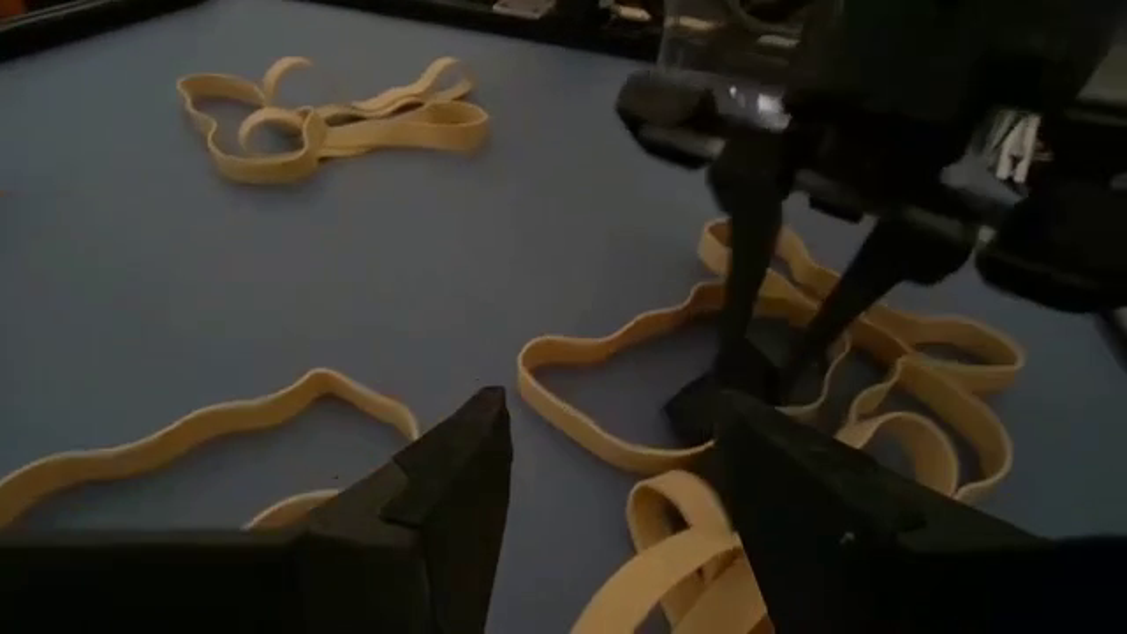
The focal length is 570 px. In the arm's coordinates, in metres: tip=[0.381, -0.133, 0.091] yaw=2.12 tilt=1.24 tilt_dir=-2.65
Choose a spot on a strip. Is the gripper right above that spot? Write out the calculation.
Strip: pixel (64, 469)
Where the gripper would land: (561, 618)
Error right in the picture ≈ -0.156 m
Error up in the picture ≈ 0.034 m
Picture right, in the arm's axes = (cos(yaw), sin(yaw)) = (cos(2.12), sin(2.12)) = (-0.522, 0.853)
Picture up, in the arm's axes = (-sin(yaw), cos(yaw)) = (-0.853, -0.522)
Move = error right × picture right + error up × picture up = -0.156 × (-0.522, 0.853) + 0.034 × (-0.853, -0.522) = (0.052, -0.151) m
Target = tip + move = (0.381, -0.133) + (0.052, -0.151) = (0.433, -0.284) m
Length of the move = √(0.052² + (-0.151)²) = 0.160 m
Lined up (within 0.02 m)? 0.160 ≥ 0.02, so no
